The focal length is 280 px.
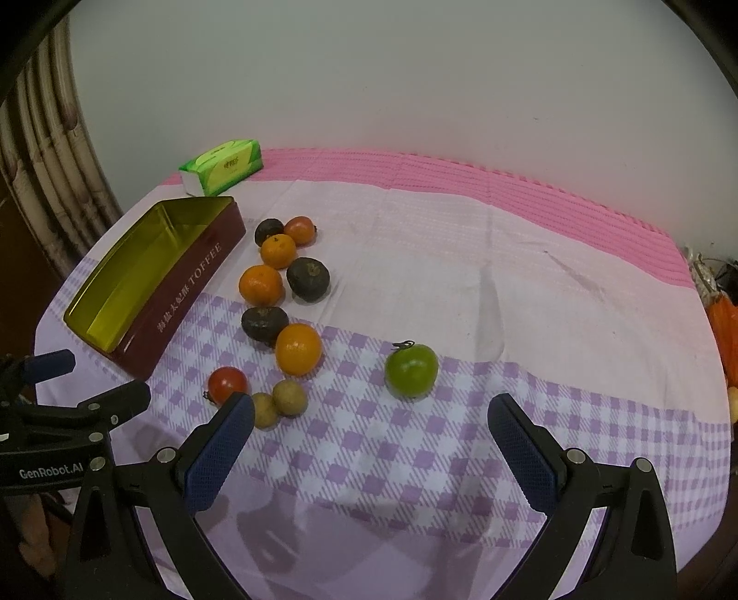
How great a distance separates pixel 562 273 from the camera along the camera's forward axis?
265 mm

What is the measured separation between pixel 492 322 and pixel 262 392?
7.84 inches

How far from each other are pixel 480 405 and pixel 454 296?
104mm

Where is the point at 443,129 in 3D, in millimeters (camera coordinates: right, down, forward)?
(123, -320, 399)

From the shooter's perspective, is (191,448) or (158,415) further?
(158,415)

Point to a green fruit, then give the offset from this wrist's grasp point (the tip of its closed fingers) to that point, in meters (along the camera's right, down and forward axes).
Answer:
(412, 369), offset (0.025, -0.001, 0.053)

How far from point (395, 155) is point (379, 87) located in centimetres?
13.2

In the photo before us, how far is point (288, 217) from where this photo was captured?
1.115 ft

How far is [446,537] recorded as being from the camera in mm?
138

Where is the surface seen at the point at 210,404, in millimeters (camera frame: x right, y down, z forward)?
(-132, 72, 198)

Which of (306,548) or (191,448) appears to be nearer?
(191,448)

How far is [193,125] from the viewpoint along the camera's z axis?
49.0 centimetres

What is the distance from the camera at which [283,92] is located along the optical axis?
0.405 metres

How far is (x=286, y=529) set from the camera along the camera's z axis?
14.4 cm

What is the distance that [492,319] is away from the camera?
234 mm

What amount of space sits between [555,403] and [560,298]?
0.117 metres

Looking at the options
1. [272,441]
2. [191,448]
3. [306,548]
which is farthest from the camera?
[272,441]

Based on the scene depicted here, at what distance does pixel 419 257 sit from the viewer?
285 mm
